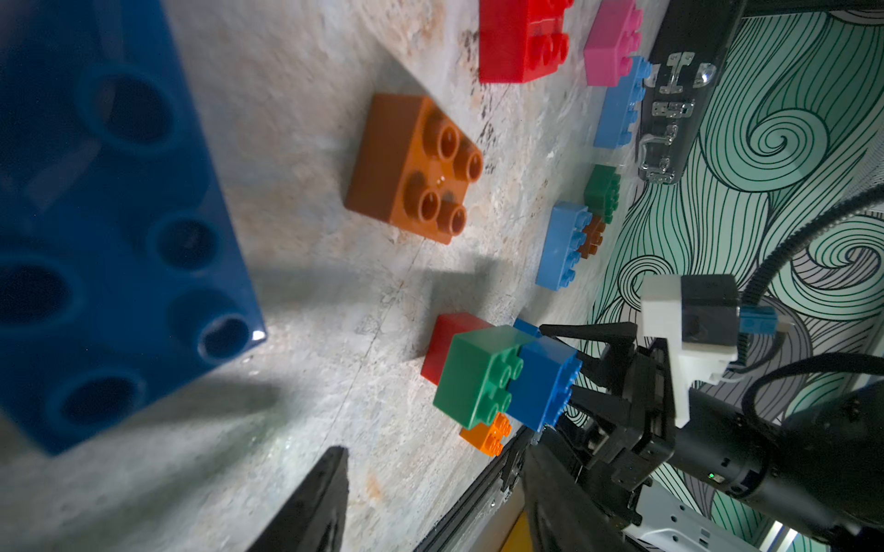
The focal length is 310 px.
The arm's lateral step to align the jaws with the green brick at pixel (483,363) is 0.8 in right.
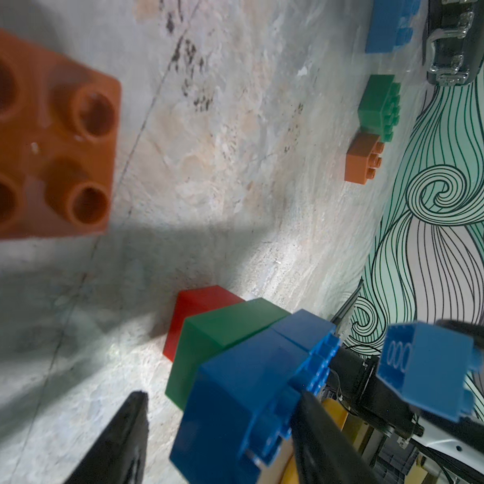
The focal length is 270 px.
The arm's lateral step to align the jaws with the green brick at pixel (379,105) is 5.6 in right.
